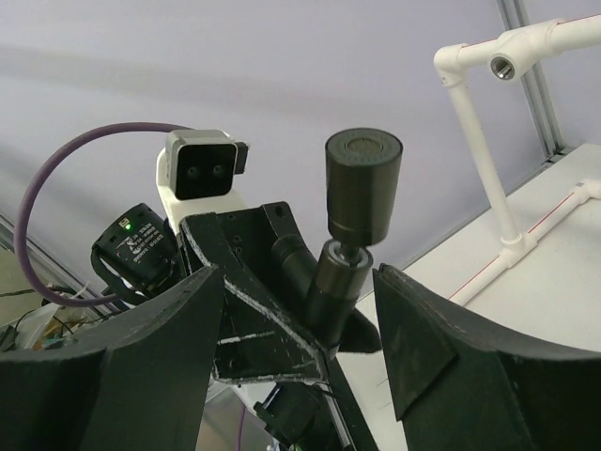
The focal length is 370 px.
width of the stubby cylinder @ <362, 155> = 25 mm
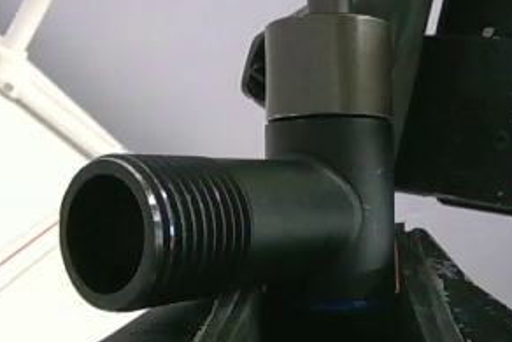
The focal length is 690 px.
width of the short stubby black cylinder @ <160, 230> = 19 mm
